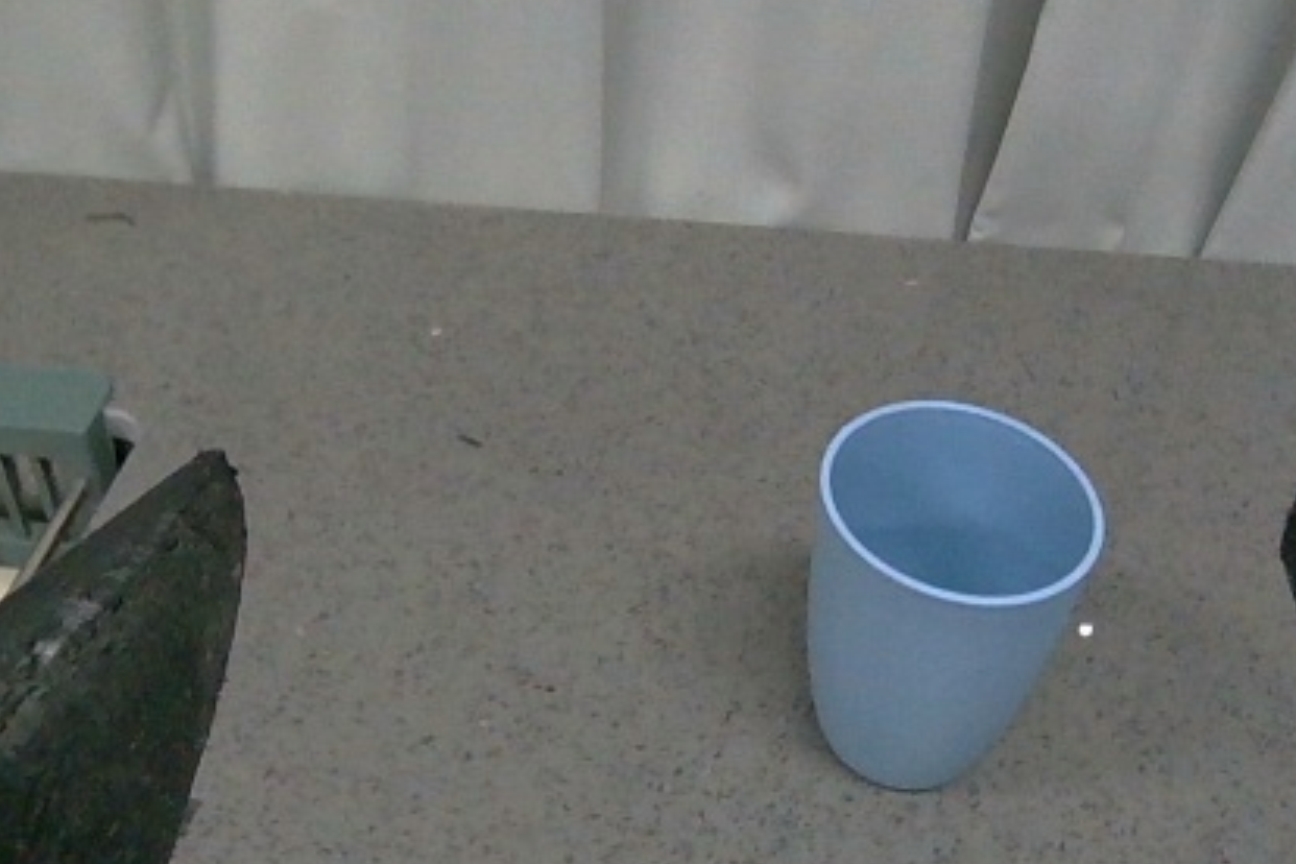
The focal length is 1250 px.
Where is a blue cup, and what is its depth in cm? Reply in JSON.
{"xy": [959, 546], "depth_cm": 40.0}
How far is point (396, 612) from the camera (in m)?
0.438
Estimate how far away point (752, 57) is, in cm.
61.6
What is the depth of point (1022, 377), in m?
0.571
